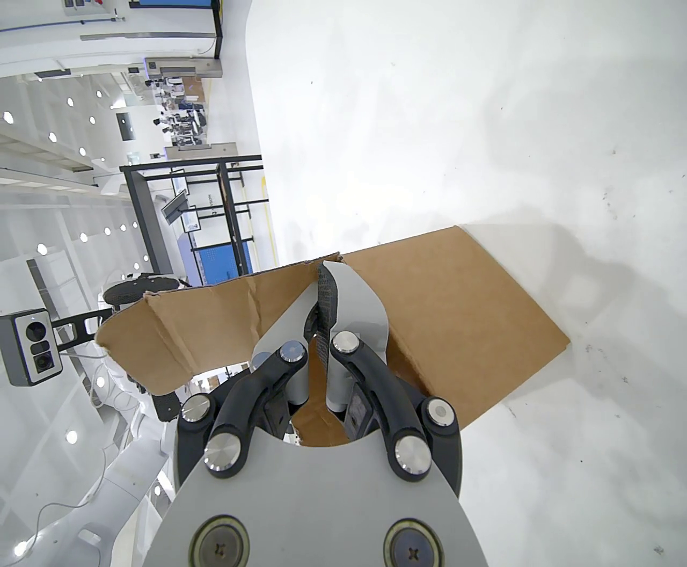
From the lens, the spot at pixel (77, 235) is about 423.6 cm away.
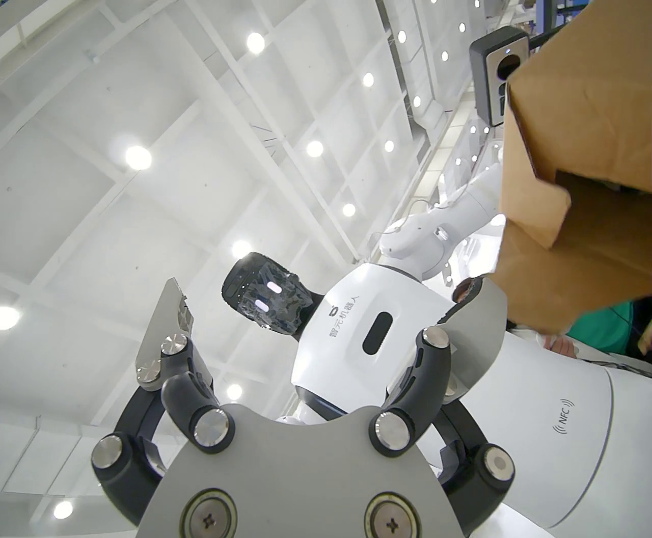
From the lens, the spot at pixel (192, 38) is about 272.2 cm away.
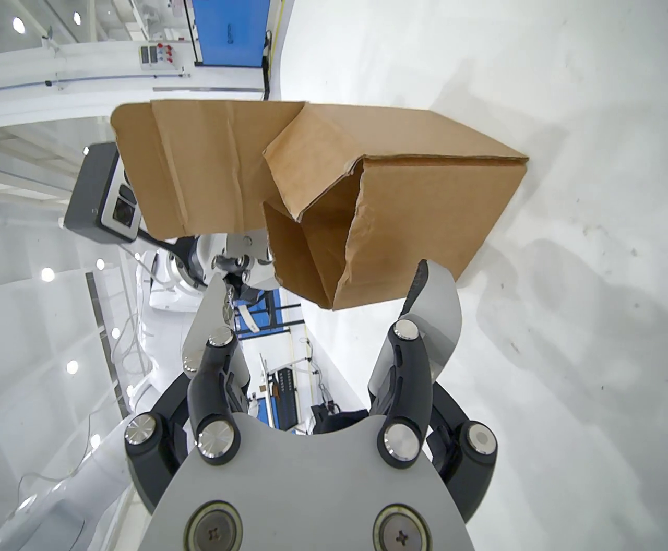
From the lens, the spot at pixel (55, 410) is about 327.3 cm away.
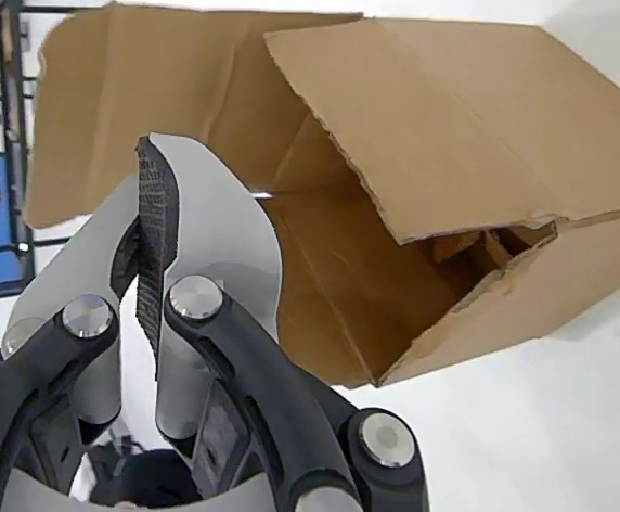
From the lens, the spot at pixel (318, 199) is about 21.3 cm away.
